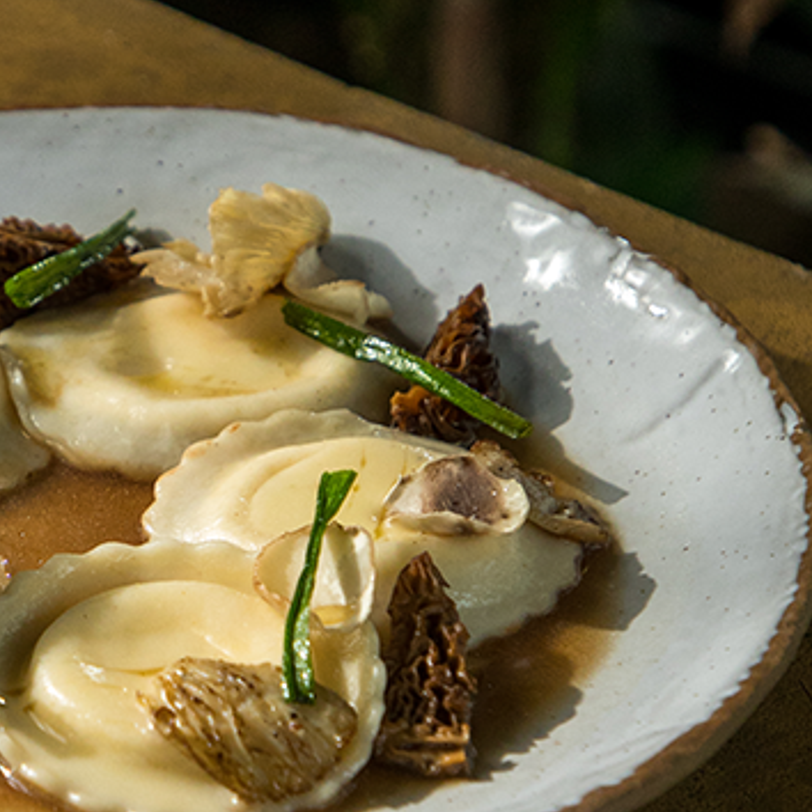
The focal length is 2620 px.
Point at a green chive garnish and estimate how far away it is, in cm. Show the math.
Position in the image: (402, 365)
Opposite edges: (283, 306), (531, 430)
Size in pixels = sqrt((531 - 283)^2 + (430 - 306)^2) = 277 px
True size: about 4.8 cm
Distance from the camera = focal length * true size / size in pixels = 2620 * 4.8 / 277 = 45.4 cm
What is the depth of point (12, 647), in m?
0.40
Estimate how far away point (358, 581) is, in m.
0.39
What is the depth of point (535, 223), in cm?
48.3
